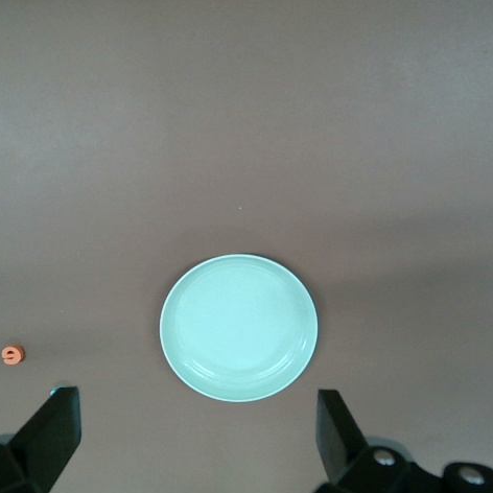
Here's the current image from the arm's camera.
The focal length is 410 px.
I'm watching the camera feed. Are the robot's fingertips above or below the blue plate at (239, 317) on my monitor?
The robot's fingertips appear below the blue plate at (239, 317) in the picture.
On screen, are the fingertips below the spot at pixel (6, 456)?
No.
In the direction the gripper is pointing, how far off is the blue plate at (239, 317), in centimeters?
35.6cm.
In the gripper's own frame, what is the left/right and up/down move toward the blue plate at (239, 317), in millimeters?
Go 28mm right and 67mm down.
